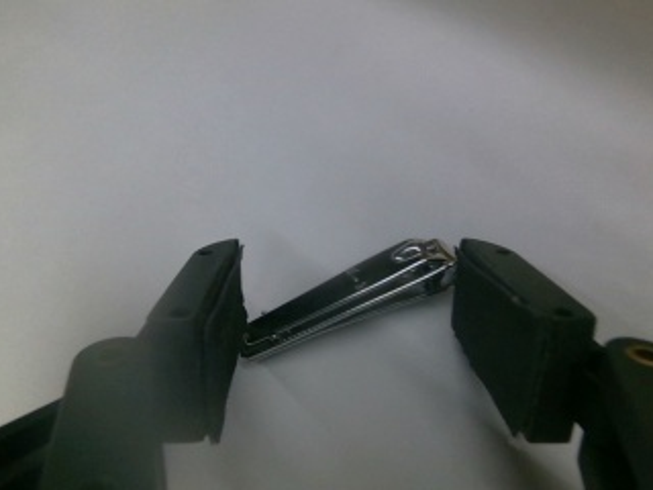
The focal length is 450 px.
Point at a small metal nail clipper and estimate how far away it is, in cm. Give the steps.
Pixel: (341, 303)
Opposite edges: (336, 275), (352, 319)
Apparent span = sqrt((352 - 336)^2 + (319 - 275)^2) = 47 px
Actual span: about 1.2 cm
Depth = focal length * actual span / apparent span = 450 * 1.2 / 47 = 11.5 cm
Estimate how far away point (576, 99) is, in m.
0.135
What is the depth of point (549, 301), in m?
0.068
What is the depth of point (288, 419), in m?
0.101
